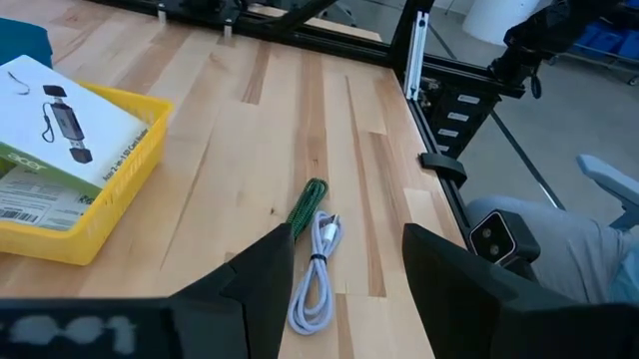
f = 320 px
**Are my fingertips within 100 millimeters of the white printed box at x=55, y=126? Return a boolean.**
false

